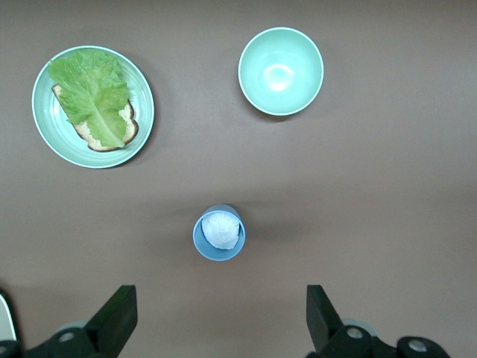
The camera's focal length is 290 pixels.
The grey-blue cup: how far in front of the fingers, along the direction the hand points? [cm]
~29.0 cm.
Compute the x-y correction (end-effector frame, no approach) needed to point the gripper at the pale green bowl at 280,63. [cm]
Right: 7.8 cm, up: 23.5 cm.
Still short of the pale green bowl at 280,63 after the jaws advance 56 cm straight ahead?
No.
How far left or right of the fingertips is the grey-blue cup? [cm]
Left: 3.2 cm.
